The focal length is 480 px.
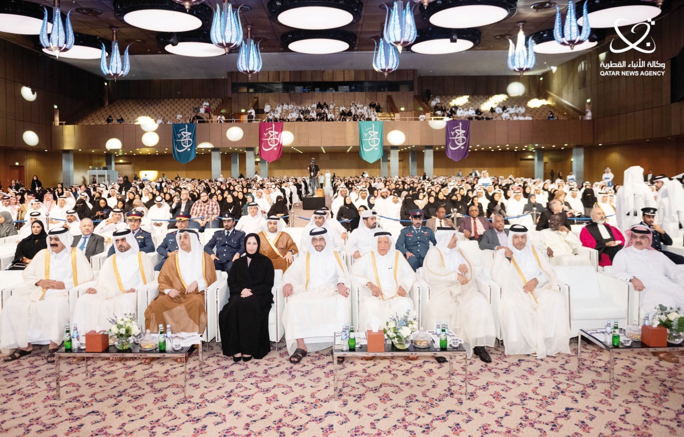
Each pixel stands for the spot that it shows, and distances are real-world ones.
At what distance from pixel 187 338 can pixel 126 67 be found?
1278 cm

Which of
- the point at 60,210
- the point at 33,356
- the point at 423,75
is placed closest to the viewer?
the point at 33,356

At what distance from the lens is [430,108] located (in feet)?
92.4

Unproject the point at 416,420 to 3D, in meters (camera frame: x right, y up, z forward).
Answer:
(0.51, -1.40, 3.28)

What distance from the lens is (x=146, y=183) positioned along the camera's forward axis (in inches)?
698

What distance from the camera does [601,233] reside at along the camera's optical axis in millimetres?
6152

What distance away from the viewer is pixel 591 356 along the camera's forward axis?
4402 mm

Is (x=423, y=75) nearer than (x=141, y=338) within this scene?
No

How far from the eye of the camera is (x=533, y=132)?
2250cm

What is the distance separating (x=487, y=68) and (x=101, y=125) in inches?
805

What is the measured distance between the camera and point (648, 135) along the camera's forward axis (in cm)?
1869

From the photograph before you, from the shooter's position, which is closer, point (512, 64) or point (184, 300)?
point (184, 300)

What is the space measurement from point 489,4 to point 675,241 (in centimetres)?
855

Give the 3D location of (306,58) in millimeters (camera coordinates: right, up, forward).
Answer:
(-1811, 8112, 24172)

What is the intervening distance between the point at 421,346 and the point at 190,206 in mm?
8298

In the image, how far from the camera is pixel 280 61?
24531 mm

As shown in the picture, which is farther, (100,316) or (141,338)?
(100,316)

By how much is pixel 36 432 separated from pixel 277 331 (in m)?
2.05

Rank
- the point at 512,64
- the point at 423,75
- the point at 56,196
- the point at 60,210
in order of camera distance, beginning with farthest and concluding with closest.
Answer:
the point at 423,75 > the point at 56,196 > the point at 512,64 > the point at 60,210

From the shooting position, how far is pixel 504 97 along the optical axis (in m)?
28.9

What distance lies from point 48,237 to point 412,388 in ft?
12.7

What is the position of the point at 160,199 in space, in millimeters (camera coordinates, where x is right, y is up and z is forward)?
(-3933, 420, 10305)

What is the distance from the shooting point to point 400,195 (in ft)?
50.7
